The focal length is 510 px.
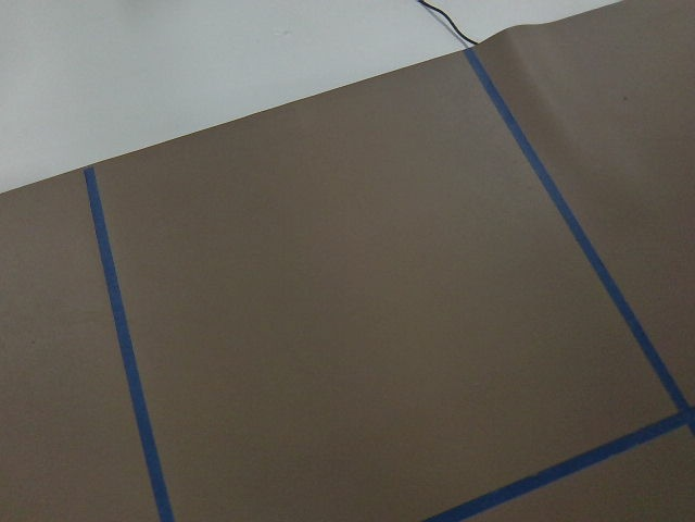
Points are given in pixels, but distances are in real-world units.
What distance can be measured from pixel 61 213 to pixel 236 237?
168 millimetres

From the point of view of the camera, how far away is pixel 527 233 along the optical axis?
0.453 metres

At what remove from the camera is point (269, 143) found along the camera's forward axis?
494mm

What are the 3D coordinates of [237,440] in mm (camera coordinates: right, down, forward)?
(-87, 139, 396)

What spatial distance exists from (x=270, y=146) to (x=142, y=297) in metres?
0.185

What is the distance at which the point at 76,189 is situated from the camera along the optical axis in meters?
0.480

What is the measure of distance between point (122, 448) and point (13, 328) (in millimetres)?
146

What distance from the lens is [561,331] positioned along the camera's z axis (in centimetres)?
42.1

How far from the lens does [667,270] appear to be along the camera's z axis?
437mm

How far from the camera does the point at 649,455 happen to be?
0.385 meters

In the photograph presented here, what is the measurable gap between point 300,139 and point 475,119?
0.568 feet

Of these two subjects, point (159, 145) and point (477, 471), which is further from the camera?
point (159, 145)

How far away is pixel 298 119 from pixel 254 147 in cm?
5.3

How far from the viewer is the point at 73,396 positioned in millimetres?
411

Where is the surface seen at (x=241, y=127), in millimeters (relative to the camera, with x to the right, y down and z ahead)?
(-105, -135, 500)

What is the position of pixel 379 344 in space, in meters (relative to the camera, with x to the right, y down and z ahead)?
(0.026, 0.067, 0.421)

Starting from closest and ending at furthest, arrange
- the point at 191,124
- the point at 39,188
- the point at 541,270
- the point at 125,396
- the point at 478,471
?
the point at 478,471, the point at 125,396, the point at 541,270, the point at 39,188, the point at 191,124

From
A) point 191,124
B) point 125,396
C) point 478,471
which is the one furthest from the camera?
point 191,124

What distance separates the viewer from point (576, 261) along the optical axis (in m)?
0.442

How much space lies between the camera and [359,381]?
0.410 m

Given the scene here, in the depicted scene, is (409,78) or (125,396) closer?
(125,396)

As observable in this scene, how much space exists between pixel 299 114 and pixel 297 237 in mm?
134
